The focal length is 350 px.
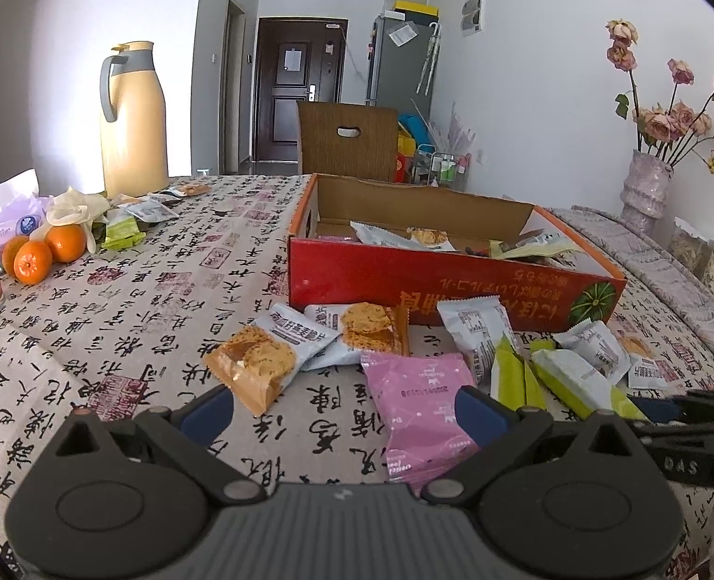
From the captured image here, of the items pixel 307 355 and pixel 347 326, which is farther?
pixel 347 326

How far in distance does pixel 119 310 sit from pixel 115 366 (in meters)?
0.077

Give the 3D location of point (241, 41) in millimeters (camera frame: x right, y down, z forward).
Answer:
(-1297, -2895, 3105)

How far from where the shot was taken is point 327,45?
3791 mm

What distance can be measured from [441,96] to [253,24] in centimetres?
284.6

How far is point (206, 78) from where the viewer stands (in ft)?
7.940

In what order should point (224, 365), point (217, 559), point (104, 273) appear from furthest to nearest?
point (104, 273)
point (224, 365)
point (217, 559)

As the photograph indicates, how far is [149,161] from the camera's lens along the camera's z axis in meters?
0.535

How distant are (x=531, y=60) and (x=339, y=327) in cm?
171.6

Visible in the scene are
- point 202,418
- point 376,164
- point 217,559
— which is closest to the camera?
point 217,559

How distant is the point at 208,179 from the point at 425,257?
0.591 m

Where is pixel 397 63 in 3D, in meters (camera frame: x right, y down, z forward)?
(0.372, -1.992, 2.583)

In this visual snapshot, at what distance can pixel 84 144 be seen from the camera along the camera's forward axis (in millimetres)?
2155

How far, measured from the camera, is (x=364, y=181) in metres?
0.446

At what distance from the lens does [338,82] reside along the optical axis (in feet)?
13.385

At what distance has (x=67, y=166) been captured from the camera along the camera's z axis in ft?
7.272

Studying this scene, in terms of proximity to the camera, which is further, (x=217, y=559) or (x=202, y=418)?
(x=202, y=418)

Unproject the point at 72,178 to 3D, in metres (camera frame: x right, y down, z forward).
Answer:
(-2.603, -1.063, 2.288)

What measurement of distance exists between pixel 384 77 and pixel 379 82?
71 millimetres

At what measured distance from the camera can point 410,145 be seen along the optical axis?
8.344ft

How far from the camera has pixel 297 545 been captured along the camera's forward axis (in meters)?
0.043

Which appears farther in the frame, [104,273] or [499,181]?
[499,181]

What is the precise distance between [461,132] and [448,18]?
117.1cm
